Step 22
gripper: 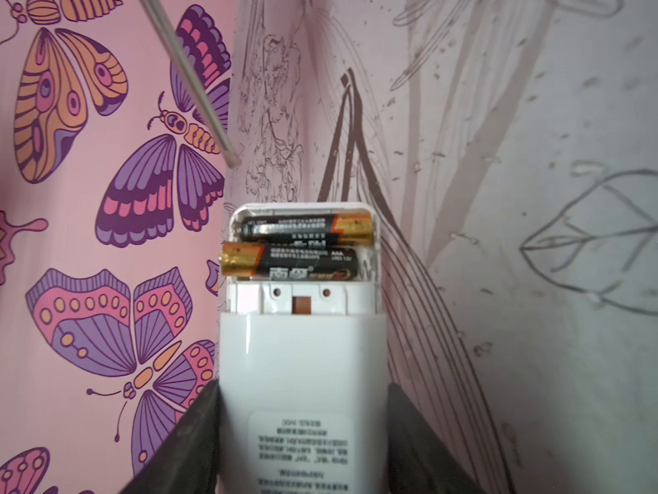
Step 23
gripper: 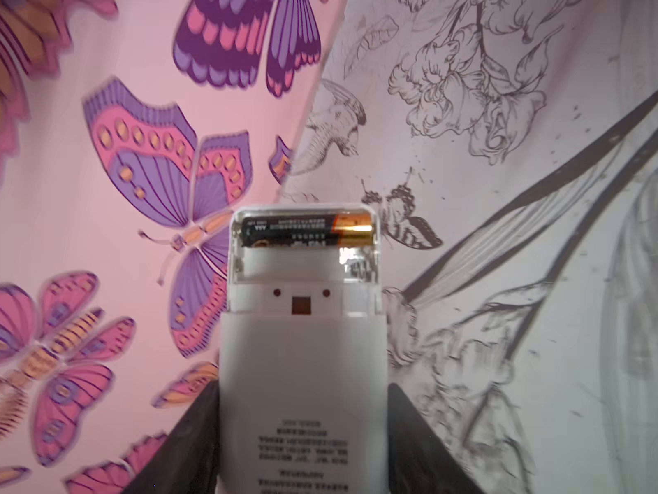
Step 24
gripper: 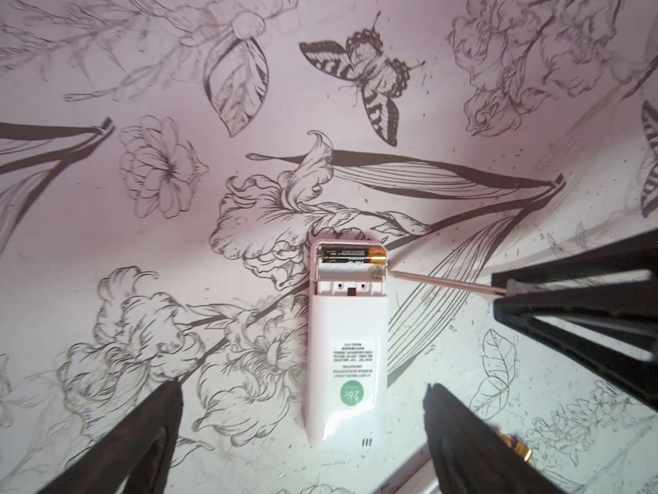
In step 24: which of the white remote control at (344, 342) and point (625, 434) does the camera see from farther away point (625, 434)
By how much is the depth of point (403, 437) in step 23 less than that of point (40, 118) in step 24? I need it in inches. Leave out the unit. 3.3
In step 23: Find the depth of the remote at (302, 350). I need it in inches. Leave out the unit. 3.3
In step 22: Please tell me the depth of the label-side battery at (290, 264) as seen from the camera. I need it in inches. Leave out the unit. 3.5
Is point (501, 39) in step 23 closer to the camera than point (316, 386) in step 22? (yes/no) No
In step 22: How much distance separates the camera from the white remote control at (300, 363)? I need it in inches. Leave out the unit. 3.3
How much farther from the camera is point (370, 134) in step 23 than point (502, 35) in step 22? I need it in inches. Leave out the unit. 7.1
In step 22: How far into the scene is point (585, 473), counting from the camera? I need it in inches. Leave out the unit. 2.8
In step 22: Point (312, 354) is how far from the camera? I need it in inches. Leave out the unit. 3.3
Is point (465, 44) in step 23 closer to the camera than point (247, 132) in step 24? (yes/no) No
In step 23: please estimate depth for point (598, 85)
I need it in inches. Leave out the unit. 6.7
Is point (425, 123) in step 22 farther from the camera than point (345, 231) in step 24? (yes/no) No
